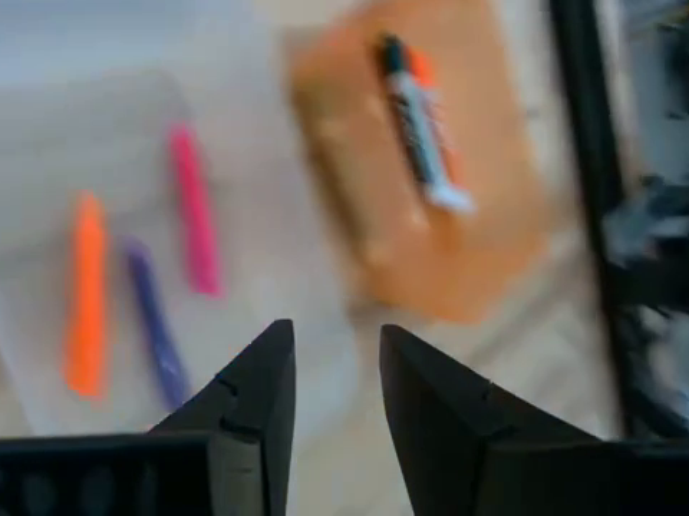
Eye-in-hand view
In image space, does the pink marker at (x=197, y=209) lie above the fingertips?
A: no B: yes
B

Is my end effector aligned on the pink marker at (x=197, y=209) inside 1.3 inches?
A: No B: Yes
A

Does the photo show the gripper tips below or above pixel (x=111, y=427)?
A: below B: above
B

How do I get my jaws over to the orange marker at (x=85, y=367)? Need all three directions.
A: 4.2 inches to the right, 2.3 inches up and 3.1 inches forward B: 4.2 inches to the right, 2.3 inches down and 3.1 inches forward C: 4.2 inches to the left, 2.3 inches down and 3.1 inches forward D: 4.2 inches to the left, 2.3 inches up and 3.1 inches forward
C

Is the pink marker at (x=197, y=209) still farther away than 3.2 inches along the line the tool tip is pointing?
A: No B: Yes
B

